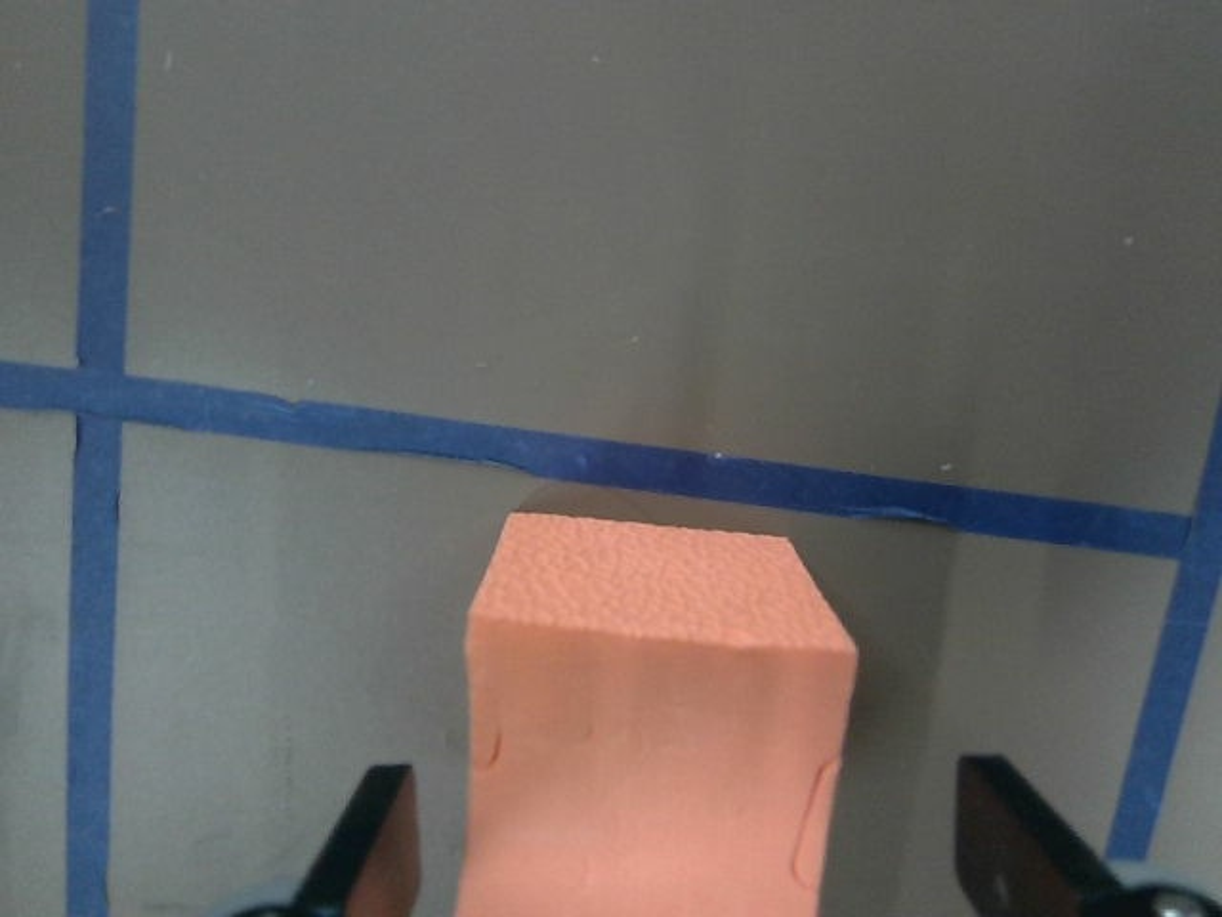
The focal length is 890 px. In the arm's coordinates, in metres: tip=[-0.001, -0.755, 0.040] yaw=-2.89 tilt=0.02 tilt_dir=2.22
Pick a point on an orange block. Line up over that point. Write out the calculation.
Orange block: pixel (657, 705)
Going straight down, the gripper lands at: (680, 780)
Error right in the image ≈ -0.005 m
Error up in the image ≈ 0.025 m
Image right, in the arm's axes = (cos(yaw), sin(yaw)) = (cos(-2.89), sin(-2.89)) = (-0.969, -0.249)
Image up, in the arm's axes = (-sin(yaw), cos(yaw)) = (0.249, -0.969)
Move = error right * image right + error up * image up = -0.005 * (-0.969, -0.249) + 0.025 * (0.249, -0.969) = (0.011, -0.023) m
Target = tip + move = (-0.001, -0.755) + (0.011, -0.023) = (0.010, -0.778) m
Length of the move = sqrt(0.011^2 + (-0.023)^2) = 0.025 m
Lined up before the move (within 0.02 m)? 0.025 >= 0.02, so no
